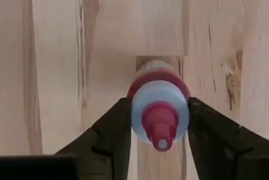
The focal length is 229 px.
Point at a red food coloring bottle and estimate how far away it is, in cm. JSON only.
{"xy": [158, 108], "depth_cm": 9.3}
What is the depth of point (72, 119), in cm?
20.0
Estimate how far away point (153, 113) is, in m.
0.091
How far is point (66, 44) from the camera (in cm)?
19.3
